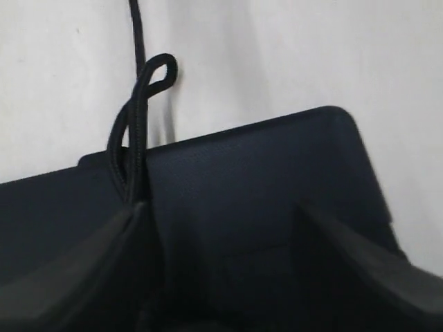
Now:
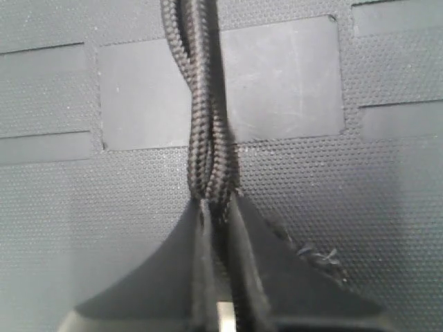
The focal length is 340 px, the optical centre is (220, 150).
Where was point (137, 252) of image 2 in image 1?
out of view
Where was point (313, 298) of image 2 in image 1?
on the gripper
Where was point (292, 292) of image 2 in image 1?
on the gripper
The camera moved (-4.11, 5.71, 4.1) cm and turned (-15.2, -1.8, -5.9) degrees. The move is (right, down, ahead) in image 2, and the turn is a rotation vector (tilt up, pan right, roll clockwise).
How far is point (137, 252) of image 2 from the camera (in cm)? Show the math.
In image 1: out of view, so can't triangulate
Depth ≈ 14.2 cm
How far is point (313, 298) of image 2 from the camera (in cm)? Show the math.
In image 1: it moves with the camera, so can't triangulate
Depth ≈ 6.2 cm
